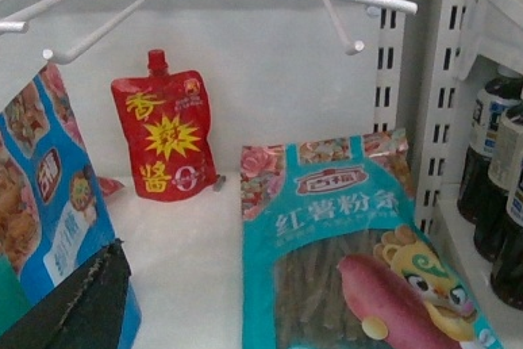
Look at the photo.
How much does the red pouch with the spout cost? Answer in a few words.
Can't tell from the photo.

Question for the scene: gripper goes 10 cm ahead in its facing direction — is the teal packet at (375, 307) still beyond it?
yes

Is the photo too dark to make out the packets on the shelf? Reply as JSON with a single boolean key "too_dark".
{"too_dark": false}

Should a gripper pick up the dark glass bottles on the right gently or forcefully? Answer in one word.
Gently

